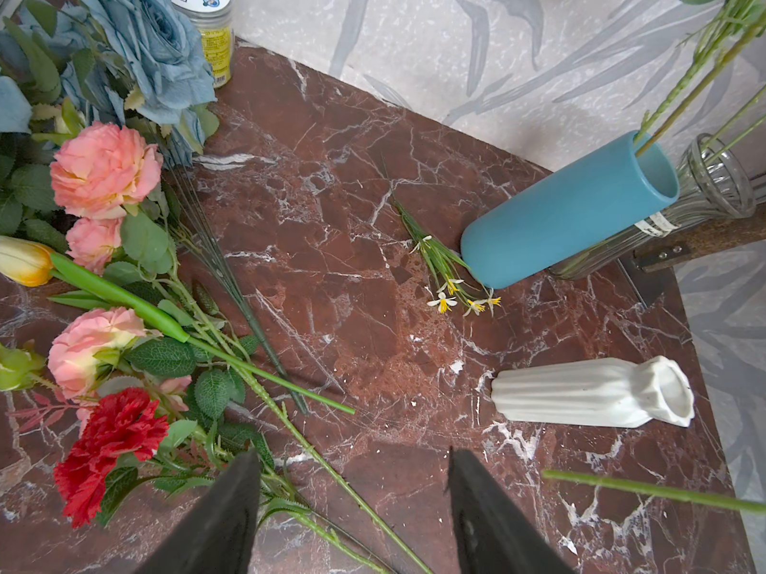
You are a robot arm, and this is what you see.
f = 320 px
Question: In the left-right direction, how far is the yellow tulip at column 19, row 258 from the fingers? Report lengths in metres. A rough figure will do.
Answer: Left 0.26 metres

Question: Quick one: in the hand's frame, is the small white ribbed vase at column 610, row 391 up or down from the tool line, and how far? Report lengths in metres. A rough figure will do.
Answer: Down 0.12 metres

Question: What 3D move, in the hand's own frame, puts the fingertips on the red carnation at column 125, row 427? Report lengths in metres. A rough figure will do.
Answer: Left 0.14 metres / down 0.08 metres / forward 0.08 metres

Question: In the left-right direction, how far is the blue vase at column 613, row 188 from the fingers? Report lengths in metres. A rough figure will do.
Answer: Right 0.24 metres

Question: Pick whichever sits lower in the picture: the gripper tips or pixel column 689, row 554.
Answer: Pixel column 689, row 554

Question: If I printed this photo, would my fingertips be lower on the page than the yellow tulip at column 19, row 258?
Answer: Yes

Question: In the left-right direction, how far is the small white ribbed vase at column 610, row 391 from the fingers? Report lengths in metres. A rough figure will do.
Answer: Right 0.23 metres

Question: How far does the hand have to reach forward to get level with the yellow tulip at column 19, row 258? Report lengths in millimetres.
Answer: About 172 millimetres

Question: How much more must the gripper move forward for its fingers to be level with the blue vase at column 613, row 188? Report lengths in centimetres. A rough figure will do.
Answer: About 24 centimetres

